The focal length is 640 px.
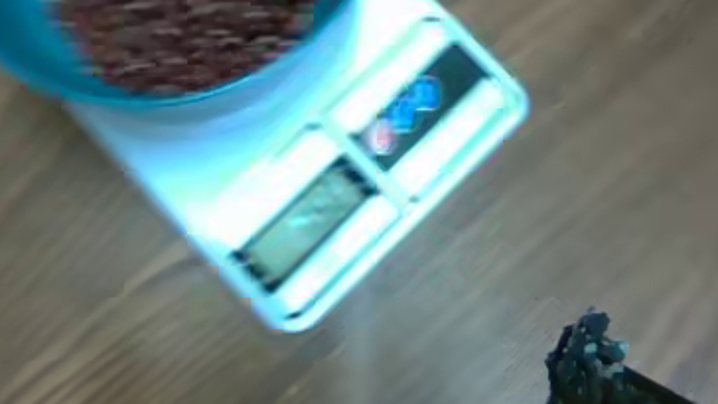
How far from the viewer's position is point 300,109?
0.280m

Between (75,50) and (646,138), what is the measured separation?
26.1 centimetres

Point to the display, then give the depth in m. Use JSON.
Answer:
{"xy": [306, 219], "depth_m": 0.279}

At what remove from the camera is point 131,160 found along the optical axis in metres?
0.270

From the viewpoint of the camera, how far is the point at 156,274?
28.7cm

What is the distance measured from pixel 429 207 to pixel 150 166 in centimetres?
12.3

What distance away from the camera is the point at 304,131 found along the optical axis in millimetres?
280

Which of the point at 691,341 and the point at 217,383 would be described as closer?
the point at 217,383

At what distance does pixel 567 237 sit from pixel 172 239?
0.179 m

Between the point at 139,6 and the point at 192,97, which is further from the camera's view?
the point at 139,6

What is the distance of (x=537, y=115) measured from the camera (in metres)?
0.316

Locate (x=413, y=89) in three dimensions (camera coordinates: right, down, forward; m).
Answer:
(0.023, -0.050, 0.291)

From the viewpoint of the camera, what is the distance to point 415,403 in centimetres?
29.2

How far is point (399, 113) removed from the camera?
0.289m

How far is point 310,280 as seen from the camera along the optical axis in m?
0.278

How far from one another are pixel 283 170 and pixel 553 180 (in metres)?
0.126

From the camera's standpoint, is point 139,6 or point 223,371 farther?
point 223,371

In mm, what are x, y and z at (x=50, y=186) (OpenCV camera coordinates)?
(-147, -7, 287)
